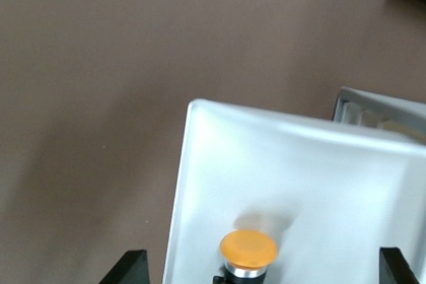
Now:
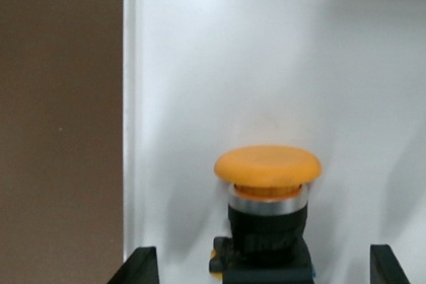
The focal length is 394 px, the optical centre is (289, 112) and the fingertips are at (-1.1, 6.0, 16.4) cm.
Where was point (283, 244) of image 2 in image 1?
out of view
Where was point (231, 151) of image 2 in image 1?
[231, 234]
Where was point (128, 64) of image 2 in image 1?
[180, 176]
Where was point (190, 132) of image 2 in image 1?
[208, 212]
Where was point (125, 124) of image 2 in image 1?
[174, 209]
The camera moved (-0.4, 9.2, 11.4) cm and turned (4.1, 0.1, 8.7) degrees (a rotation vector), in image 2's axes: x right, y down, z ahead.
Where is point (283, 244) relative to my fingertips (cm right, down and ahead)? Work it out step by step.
In image 1: out of view, so can't triangulate
Depth by eye: about 13.5 cm
Right of the camera = (x - centre x) * depth / focal length = (283 - 289) * 13.5 / 394 = -0.2 cm
Down from the camera = (y - centre y) * depth / focal length = (244 - 112) * 13.5 / 394 = 4.5 cm
From the fingertips = (right, down, depth) - fingertips = (-0.2, 4.5, 13.5) - (-1.1, 6.0, 16.4) = (0.9, -1.5, -2.9) cm
Between the fingers? maybe
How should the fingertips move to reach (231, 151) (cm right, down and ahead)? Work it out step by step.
In image 1: (231, 234)
Lens distortion: small
With the camera's turn undone = (231, 234) rotated by (-4.1, -0.1, -8.7) degrees = (251, 273)
Disparity in y = 273 - 151 = 122 px
Pixels from centre = 273 - 112 = 161 px
Depth = (focal length * move down - pixels from centre * move ahead) / disparity = (394 * 9.2 - 161 * 11.4) / 122 = (3624.8 - 1835.4) / 122 = 1789.4 / 122 = 14.7 cm
Right of the camera = (x - centre x) * depth / focal length = (231 - 289) * 14.7 / 394 = -2.2 cm
Down from the camera = (y - centre y) * depth / focal length = (151 - 112) * 14.7 / 394 = 1.5 cm
From the fingertips = (right, down, depth) - fingertips = (-2.2, 1.5, 14.7) - (-1.1, 6.0, 16.4) = (-1.1, -4.5, -1.7) cm
Between the fingers? no
